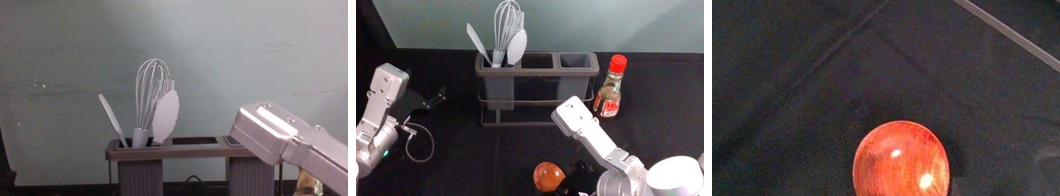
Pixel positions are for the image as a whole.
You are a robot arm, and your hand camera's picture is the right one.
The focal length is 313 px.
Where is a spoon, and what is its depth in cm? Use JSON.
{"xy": [900, 177], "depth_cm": 19.7}
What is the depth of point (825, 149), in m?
0.229
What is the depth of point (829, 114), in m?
0.239
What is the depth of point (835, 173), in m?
0.222
